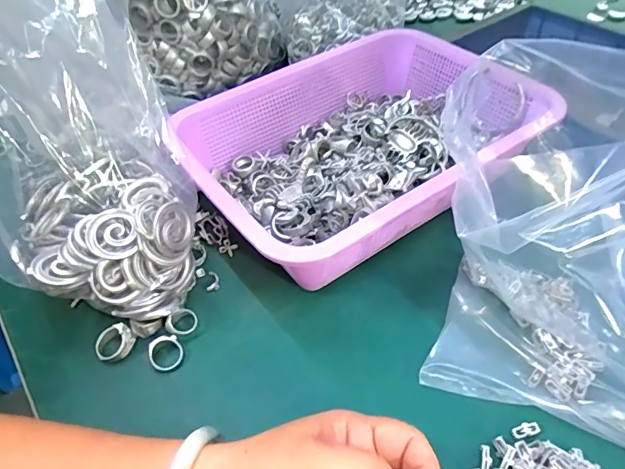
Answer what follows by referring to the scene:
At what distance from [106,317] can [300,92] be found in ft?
0.919

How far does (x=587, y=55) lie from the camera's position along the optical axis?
268 mm

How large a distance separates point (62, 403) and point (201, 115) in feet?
0.842

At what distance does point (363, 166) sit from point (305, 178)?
0.053 metres

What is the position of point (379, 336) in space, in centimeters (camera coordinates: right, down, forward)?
(5.0, 7.6, 35.2)

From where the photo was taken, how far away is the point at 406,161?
42.4 centimetres

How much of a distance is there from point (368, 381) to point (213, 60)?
38.3 centimetres

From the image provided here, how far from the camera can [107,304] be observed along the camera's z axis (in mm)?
347

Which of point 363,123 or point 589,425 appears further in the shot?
point 363,123

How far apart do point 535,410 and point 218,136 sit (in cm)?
34.2

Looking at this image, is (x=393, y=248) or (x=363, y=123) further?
(x=363, y=123)

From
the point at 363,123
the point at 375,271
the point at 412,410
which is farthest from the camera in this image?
the point at 363,123

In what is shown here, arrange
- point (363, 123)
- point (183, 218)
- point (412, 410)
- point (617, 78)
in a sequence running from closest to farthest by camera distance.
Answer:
1. point (617, 78)
2. point (412, 410)
3. point (183, 218)
4. point (363, 123)

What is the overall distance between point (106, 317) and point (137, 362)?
0.047 metres

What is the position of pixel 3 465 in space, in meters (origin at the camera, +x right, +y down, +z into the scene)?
(-0.154, 0.115, 0.237)

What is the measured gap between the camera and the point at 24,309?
1.238ft

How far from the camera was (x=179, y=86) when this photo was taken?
0.542 metres

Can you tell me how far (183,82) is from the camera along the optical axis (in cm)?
53.9

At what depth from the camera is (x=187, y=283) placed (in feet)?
1.239

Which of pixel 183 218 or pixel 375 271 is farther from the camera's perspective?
pixel 375 271

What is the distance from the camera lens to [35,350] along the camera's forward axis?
0.363m

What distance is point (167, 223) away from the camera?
0.343m

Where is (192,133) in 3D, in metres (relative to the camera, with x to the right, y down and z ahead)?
(-0.109, -0.091, 0.430)
